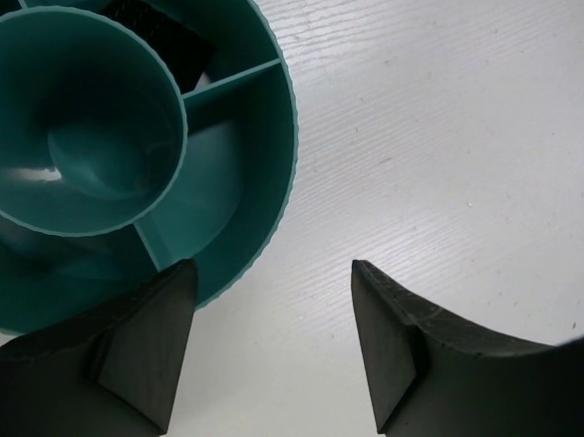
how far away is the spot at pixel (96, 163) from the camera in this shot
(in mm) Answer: 195 mm.
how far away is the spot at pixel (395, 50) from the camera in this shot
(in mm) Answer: 263 mm.
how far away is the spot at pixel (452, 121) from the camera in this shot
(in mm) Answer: 284 mm.
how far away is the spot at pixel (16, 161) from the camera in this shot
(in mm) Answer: 142 mm.
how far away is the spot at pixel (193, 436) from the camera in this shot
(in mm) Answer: 256 mm.
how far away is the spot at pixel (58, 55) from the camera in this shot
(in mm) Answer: 129 mm.
